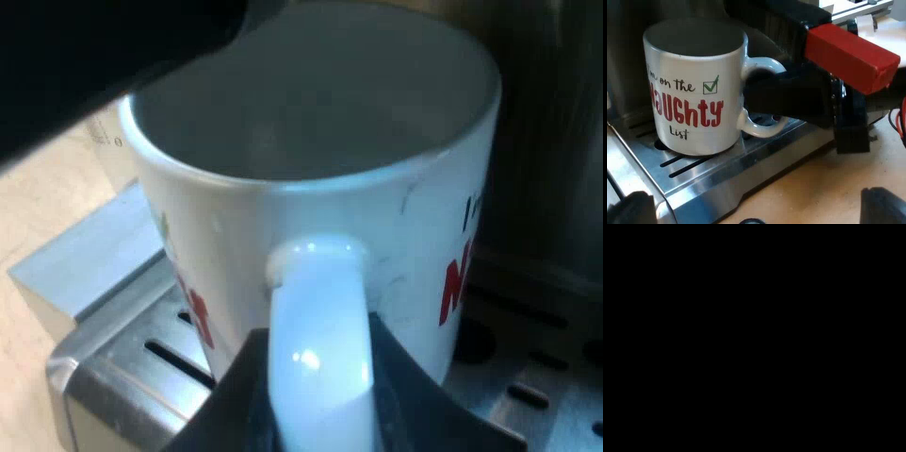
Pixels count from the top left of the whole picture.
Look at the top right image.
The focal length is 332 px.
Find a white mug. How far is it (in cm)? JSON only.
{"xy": [695, 93], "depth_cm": 24.9}
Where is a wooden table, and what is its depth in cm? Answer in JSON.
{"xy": [819, 181], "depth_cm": 35.6}
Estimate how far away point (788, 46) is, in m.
0.188
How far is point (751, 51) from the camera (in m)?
0.394
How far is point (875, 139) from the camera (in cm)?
41.0
